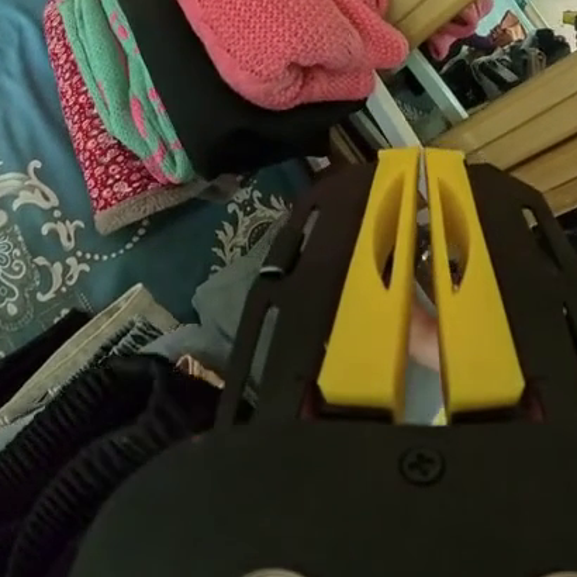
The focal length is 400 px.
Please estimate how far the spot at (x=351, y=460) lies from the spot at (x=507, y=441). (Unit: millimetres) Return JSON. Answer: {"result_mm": 23}
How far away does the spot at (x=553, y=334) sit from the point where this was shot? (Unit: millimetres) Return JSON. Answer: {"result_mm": 64}
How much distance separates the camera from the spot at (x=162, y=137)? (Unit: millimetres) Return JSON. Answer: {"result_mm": 442}
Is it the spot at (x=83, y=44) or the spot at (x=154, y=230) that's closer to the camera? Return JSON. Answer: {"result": "spot at (x=83, y=44)"}
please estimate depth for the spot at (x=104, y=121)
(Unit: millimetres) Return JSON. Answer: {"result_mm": 454}
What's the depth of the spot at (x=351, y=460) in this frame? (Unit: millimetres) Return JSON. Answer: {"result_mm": 58}
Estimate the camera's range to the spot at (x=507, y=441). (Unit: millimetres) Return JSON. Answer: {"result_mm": 52}
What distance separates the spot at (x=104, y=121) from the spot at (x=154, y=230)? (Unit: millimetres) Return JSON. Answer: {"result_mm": 172}
